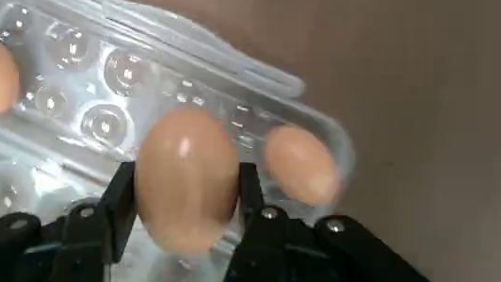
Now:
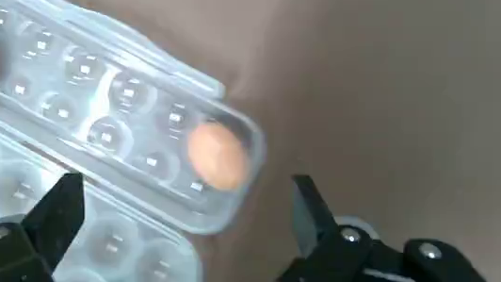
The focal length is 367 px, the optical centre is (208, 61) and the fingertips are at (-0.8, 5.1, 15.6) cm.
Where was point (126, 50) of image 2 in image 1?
[178, 48]
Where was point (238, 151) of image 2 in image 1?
[324, 157]
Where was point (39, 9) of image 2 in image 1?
[70, 6]
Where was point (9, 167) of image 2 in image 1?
[48, 195]
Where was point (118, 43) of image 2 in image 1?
[168, 41]
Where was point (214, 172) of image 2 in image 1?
[298, 182]
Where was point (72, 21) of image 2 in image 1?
[113, 17]
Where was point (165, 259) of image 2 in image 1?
out of view
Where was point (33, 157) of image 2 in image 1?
[75, 181]
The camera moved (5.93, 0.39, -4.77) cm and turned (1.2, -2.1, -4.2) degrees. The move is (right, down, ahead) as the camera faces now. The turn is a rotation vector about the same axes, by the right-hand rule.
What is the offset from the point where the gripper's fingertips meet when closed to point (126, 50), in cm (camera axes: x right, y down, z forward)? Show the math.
Match in image 1: (178, 48)
Lens distortion: small
With the camera's turn undone = (178, 48) rotated by (-1.2, 2.1, 4.2) degrees = (192, 54)
Parallax in x = 192 - 126 = 66 px
Pixels from centre = 192 - 208 = -16 px
Depth = (focal length * move right - pixels from centre * move ahead) / parallax = (367 * 5.93 - (-16) * (-4.77)) / 66 = (2176.31 - 76.32) / 66 = 2099.99 / 66 = 31.8 cm
Right of the camera = (x - centre x) * depth / focal length = (126 - 208) * 31.8 / 367 = -7.1 cm
Down from the camera = (y - centre y) * depth / focal length = (50 - 61) * 31.8 / 367 = -1.0 cm
From the fingertips = (right, down, depth) - fingertips = (-7.1, -1.0, 31.8) - (-0.8, 5.1, 15.6) = (-6.3, -6.1, 16.2) cm
If I closed now, would that point be between the fingertips? no
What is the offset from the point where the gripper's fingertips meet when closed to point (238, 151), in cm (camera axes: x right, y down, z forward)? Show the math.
Match in image 1: (324, 157)
Lens distortion: small
With the camera's turn undone = (324, 157) rotated by (-1.2, 2.1, 4.2) degrees = (332, 175)
Parallax in x = 332 - 238 = 94 px
Pixels from centre = 332 - 208 = 124 px
Depth = (focal length * move right - pixels from centre * move ahead) / parallax = (367 * 5.93 - 124 * (-4.77)) / 94 = (2176.31 - (-591.48)) / 94 = 2767.79 / 94 = 29.4 cm
Right of the camera = (x - centre x) * depth / focal length = (238 - 208) * 29.4 / 367 = 2.4 cm
Down from the camera = (y - centre y) * depth / focal length = (151 - 61) * 29.4 / 367 = 7.2 cm
From the fingertips = (right, down, depth) - fingertips = (2.4, 7.2, 29.4) - (-0.8, 5.1, 15.6) = (3.2, 2.1, 13.8) cm
If I closed now, would that point be between the fingertips? no
